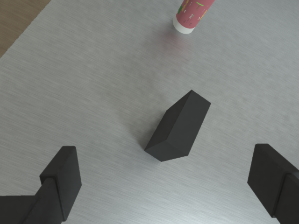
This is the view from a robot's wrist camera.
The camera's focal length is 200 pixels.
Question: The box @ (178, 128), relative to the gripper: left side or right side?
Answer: For alignment with the box, the direction of travel is right.

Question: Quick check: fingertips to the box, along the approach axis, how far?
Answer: The approach depth from the fingertips to the box is about 10.6 centimeters.

